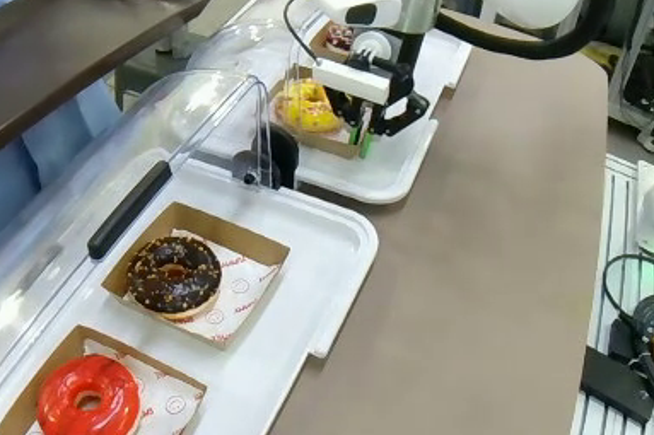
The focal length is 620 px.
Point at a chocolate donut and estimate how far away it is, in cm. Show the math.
Pixel: (176, 273)
Edges: (128, 278), (221, 278)
Size in pixels = 221 - 128 = 93 px
True size ≈ 8.9 cm
Distance from the camera = focal length × true size / size in pixels = 620 × 8.9 / 93 = 59.3 cm
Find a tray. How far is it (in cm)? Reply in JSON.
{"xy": [5, 70], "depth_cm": 53.0}
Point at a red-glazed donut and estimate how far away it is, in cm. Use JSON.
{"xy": [89, 401], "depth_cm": 50.9}
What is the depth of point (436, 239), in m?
0.674
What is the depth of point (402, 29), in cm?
56.9
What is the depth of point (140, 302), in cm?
56.6
